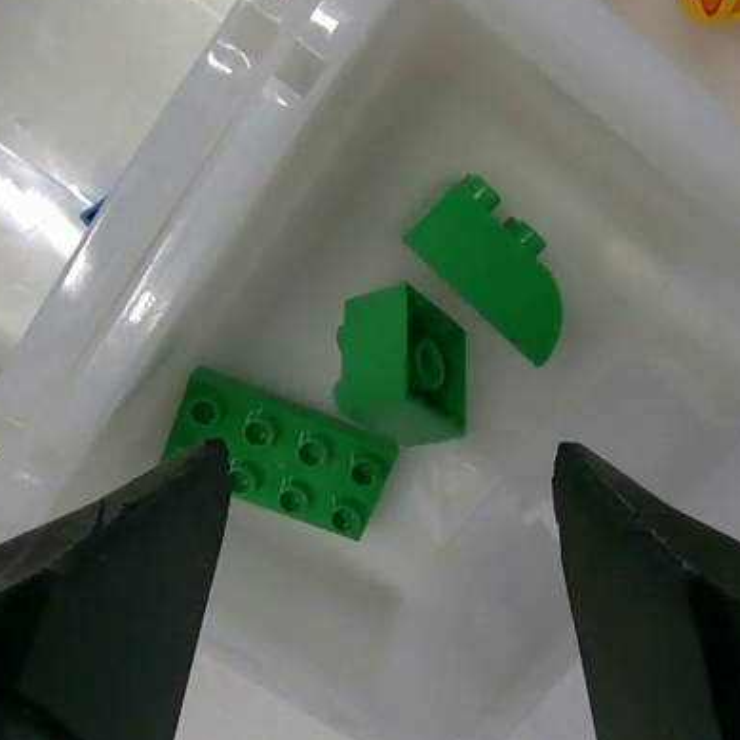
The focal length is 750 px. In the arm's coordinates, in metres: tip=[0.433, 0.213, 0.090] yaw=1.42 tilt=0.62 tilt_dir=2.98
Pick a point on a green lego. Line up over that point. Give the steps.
Green lego: pixel (312, 468)
Going straight down, the gripper lands at: (392, 408)
Error right in the picture ≈ -0.024 m
Error up in the picture ≈ -0.027 m
Picture right, in the arm's axes = (cos(yaw), sin(yaw)) = (cos(1.42), sin(1.42)) = (0.150, 0.989)
Picture up, in the arm's axes = (-sin(yaw), cos(yaw)) = (-0.989, 0.150)
Move = error right × picture right + error up × picture up = -0.024 × (0.150, 0.989) + (-0.027) × (-0.989, 0.150) = (0.023, -0.028) m
New position = tip + move = (0.433, 0.213) + (0.023, -0.028) = (0.456, 0.185) m
Length of the move = √(0.023² + (-0.028)²) = 0.036 m
Lined up before the move (within 0.02 m)? 0.036 ≥ 0.02, so no
